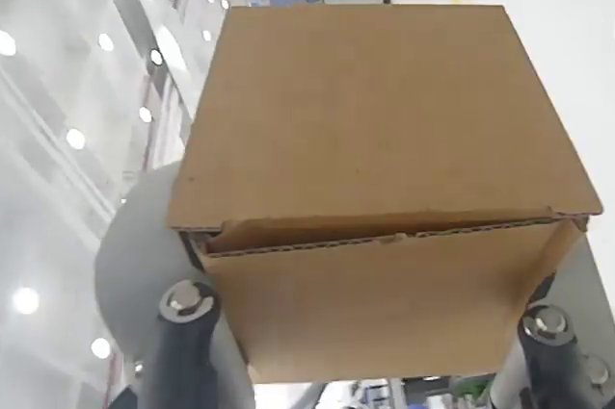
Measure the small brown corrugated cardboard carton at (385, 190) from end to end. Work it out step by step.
True span ≈ 8.2 cm
Endpoints: (173, 198), (590, 183)
Span in pixels = sqrt((590 - 173)^2 + (198 - 183)^2) = 417 px
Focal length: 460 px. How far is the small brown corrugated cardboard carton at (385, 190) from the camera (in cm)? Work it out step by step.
Distance from the camera = focal length * true span / span in pixels = 460 * 8.2 / 417 = 9.0 cm
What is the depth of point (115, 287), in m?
0.086
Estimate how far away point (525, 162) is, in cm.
9.5
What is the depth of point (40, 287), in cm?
619.9
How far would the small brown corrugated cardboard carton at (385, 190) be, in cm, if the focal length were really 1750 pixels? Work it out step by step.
Distance from the camera = focal length * true span / span in pixels = 1750 * 8.2 / 417 = 34.4 cm
